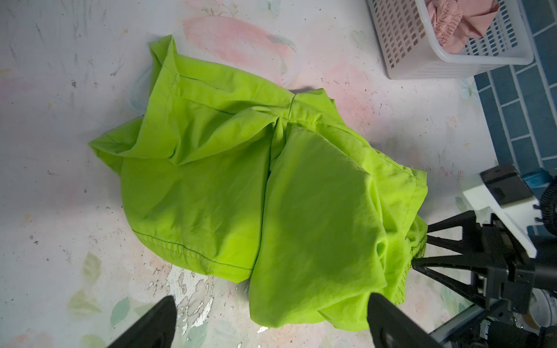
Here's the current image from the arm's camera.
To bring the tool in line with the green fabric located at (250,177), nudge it left.
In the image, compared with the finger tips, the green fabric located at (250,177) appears higher.
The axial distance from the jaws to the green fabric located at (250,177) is 16.4 cm.
